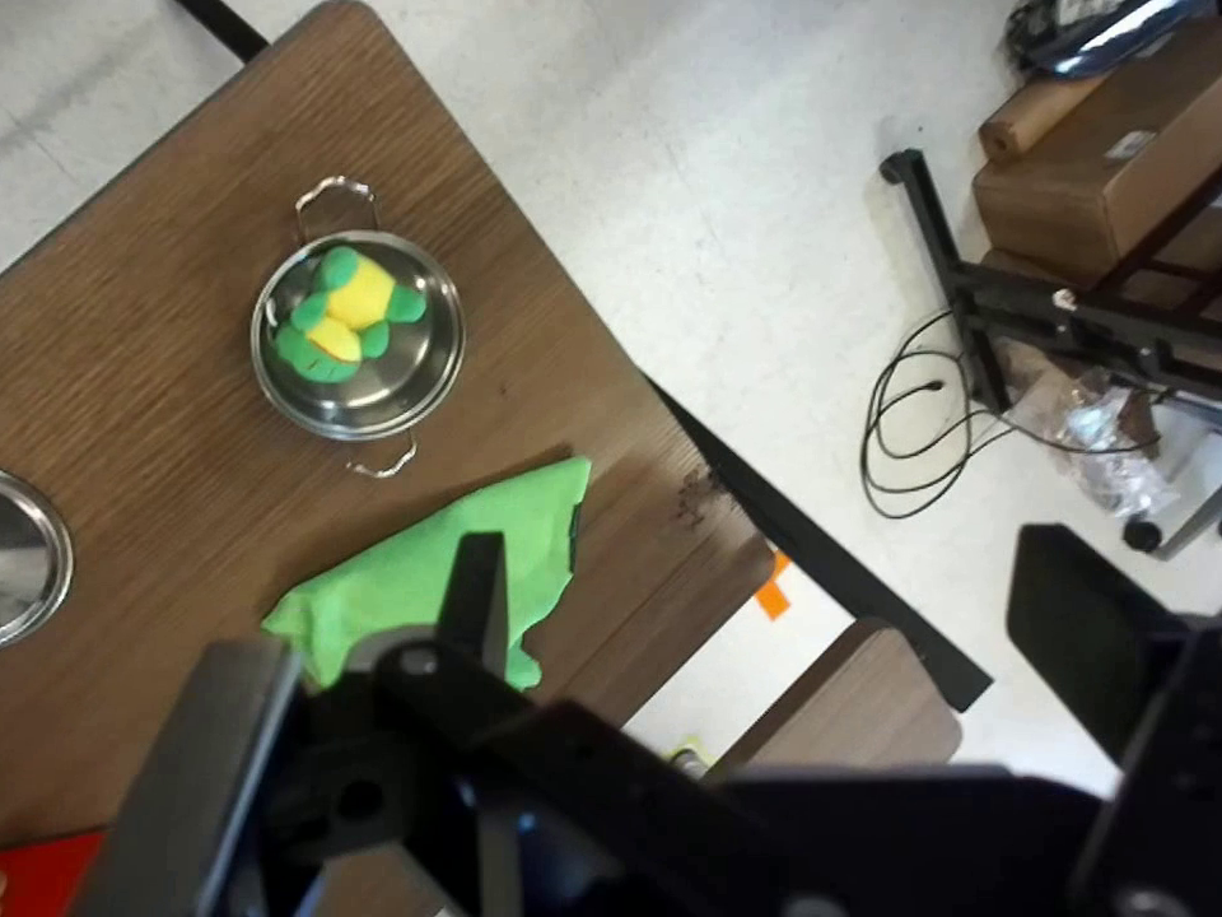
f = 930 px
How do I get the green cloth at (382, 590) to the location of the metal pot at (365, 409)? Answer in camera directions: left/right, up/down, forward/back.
0cm to the left, then 9cm up, then 2cm back
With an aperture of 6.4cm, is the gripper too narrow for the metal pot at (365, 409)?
yep
